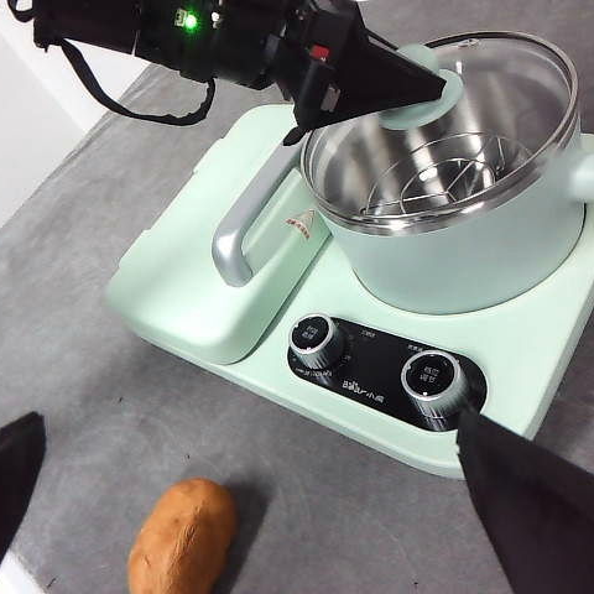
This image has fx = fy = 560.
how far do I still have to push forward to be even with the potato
17.1 cm
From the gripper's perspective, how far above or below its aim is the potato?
Down: 19.8 cm
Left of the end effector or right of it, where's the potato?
Left
